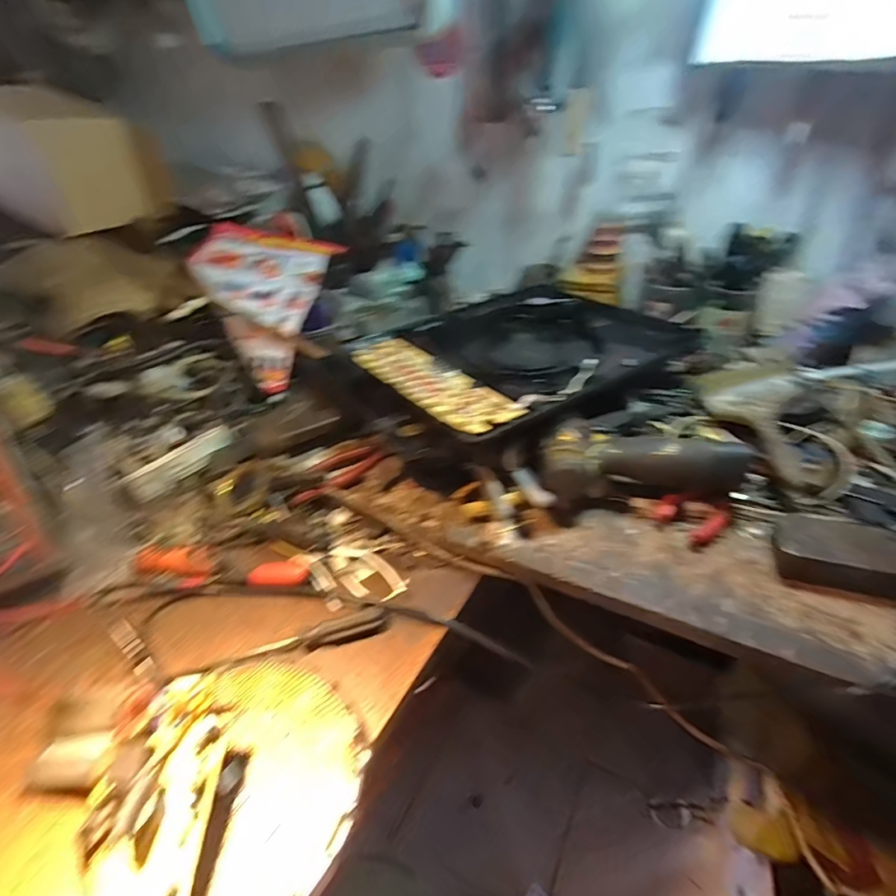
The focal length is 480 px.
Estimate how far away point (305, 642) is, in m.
0.426
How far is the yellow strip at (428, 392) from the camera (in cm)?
56.7
